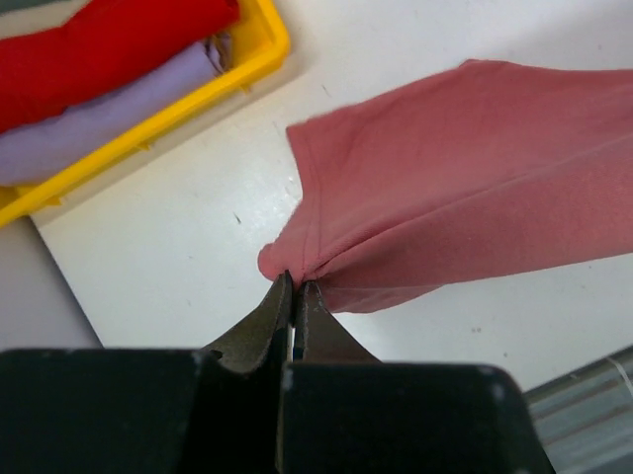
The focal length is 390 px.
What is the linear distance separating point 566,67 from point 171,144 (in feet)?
1.360

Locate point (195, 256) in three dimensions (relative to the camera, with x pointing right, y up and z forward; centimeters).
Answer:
(-13.4, -1.9, 43.5)

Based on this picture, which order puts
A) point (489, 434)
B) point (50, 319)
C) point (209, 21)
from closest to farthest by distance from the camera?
1. point (489, 434)
2. point (209, 21)
3. point (50, 319)

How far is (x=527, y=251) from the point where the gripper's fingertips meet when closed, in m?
0.111

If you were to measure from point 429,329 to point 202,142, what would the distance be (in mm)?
319

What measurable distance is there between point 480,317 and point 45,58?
0.484 m

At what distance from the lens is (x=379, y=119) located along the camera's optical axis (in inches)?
14.68

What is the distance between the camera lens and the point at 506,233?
0.577 feet

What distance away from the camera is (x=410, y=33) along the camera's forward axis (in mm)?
391

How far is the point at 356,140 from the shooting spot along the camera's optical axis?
0.373 meters

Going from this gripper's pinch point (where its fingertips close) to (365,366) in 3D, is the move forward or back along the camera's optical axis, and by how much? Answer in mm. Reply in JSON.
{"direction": "back", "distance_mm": 116}

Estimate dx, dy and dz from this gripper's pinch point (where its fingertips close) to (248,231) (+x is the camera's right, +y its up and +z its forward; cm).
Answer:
(-6.7, 2.6, 27.6)

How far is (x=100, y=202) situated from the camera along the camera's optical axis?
17.40 inches

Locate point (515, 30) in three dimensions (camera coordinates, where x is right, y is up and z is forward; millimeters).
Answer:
(199, 208, 380)

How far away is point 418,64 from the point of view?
39.2 centimetres

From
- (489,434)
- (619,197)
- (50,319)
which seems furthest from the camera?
(50,319)

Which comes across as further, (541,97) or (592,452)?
(592,452)

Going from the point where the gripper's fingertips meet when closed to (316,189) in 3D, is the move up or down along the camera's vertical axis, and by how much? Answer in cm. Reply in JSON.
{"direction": "up", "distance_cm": 6.6}

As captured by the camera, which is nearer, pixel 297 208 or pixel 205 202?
pixel 297 208

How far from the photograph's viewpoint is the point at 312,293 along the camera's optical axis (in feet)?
0.396

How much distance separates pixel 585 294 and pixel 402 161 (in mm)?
242

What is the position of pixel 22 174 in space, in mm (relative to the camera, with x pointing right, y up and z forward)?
(-309, 69, 403)

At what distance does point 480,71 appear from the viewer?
36.2 centimetres

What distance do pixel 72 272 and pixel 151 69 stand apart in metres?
0.257

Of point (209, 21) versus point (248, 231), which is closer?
point (209, 21)

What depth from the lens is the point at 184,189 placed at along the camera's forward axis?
42.9cm

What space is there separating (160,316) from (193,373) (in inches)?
17.74
